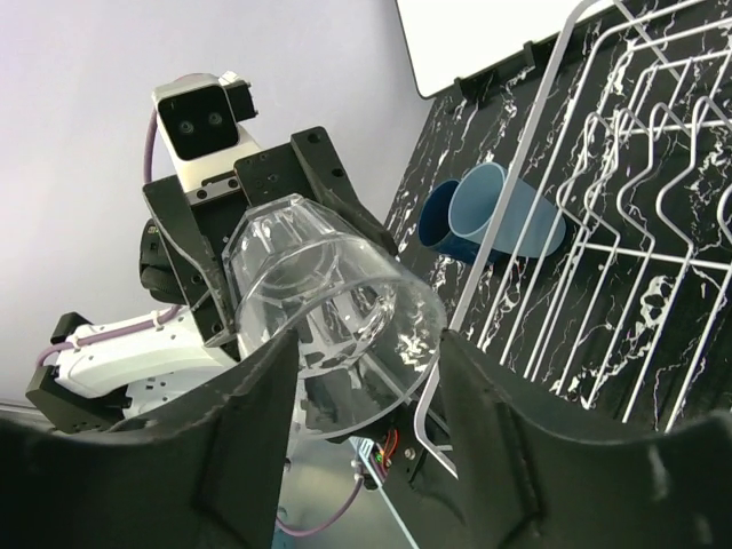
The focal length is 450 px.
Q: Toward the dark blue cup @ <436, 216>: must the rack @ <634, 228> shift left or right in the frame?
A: Left.
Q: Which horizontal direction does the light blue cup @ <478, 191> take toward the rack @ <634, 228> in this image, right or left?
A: Right.
